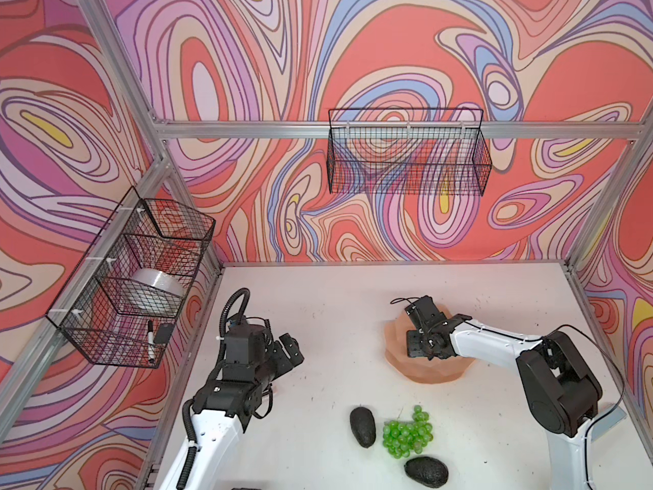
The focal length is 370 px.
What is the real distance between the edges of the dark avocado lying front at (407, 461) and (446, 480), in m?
0.09
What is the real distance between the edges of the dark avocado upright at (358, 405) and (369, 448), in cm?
9.6
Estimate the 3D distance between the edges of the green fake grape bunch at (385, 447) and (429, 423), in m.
0.11
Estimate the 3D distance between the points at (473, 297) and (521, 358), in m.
0.61
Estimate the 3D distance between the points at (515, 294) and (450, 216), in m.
0.32
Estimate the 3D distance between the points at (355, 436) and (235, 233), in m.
0.73
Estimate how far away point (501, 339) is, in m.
0.63
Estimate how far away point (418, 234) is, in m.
1.20
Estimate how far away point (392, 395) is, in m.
0.94
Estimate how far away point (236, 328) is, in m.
0.62
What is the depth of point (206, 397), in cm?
54.5
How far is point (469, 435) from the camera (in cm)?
88.2
